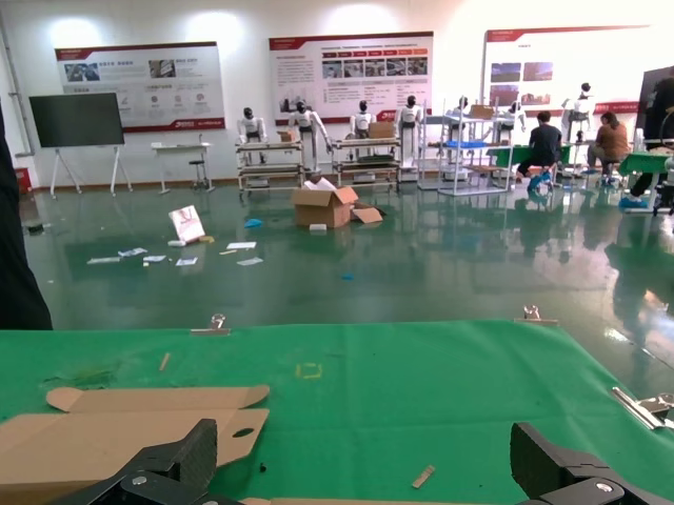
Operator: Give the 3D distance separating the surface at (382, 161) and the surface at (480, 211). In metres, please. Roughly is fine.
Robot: 1.87 m
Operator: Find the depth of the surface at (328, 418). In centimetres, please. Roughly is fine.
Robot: 53 cm
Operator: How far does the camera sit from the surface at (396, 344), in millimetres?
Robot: 696 mm
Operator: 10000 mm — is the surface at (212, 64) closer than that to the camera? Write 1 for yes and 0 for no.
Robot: 1
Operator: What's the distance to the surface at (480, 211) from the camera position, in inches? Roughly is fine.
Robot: 199 in
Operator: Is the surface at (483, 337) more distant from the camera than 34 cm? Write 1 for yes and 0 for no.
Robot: 1
